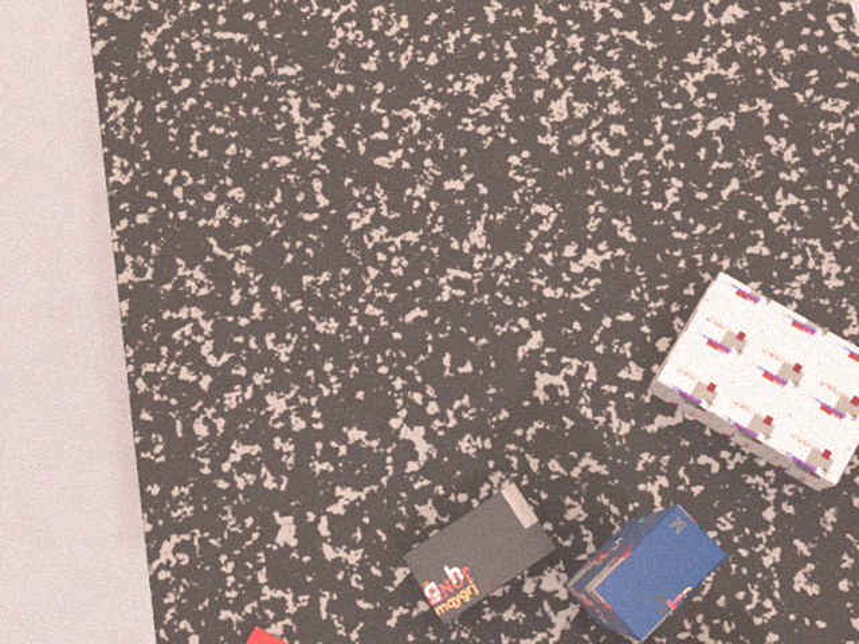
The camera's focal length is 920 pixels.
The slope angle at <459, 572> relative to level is 0°.
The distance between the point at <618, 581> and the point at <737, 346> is 29.5 cm.
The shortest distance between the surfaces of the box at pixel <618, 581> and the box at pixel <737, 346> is 11.3 cm.
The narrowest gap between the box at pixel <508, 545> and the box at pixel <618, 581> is 2.6 cm.
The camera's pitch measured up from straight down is 16°.
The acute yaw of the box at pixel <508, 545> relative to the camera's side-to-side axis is 33°.
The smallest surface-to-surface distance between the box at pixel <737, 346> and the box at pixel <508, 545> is 15.2 cm.
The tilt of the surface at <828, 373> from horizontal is 0°.
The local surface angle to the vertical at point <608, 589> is 90°.
